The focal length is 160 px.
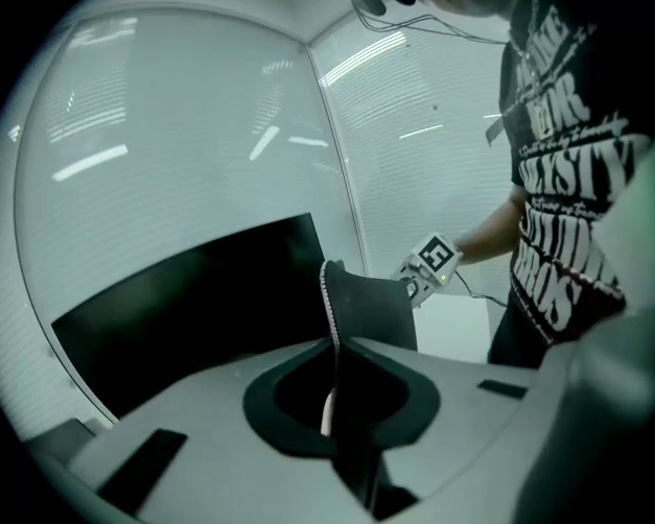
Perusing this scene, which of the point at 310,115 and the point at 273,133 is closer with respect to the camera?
the point at 273,133

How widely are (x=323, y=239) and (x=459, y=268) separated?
24.58 inches

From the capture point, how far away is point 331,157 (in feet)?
2.314

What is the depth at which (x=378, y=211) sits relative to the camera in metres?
0.750

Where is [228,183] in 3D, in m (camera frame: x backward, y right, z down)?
(-0.396, -0.294, -0.233)

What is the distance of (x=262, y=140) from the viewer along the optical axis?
455mm

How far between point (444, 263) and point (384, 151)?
622 millimetres

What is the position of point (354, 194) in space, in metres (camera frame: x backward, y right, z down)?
(-0.798, 0.144, -0.361)

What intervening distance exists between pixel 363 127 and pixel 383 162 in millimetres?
208

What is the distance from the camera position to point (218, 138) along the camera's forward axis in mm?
351

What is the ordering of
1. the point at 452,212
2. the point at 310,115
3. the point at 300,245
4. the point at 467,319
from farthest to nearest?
the point at 310,115
the point at 452,212
the point at 467,319
the point at 300,245

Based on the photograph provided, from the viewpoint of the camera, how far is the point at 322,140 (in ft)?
2.155

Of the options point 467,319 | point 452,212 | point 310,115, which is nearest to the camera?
point 467,319

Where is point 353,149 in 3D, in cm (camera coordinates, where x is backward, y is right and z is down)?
(-69.5, 13.0, -57.1)

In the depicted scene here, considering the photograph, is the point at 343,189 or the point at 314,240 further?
the point at 343,189

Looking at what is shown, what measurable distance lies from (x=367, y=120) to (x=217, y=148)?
65.3 centimetres

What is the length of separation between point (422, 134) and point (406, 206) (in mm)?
319

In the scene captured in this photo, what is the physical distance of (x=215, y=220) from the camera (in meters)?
0.381

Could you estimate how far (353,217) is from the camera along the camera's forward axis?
83.3 cm

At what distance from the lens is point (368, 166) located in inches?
27.08

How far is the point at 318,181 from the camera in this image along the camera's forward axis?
65.1cm

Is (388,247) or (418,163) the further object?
(388,247)

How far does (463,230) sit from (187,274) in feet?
2.840
